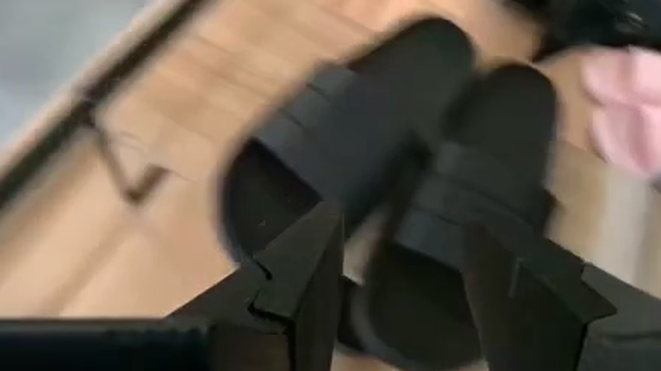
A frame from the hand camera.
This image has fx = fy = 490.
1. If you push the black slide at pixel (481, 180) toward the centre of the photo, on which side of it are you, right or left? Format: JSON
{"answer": "right"}
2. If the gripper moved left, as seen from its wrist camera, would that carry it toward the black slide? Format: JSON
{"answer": "no"}
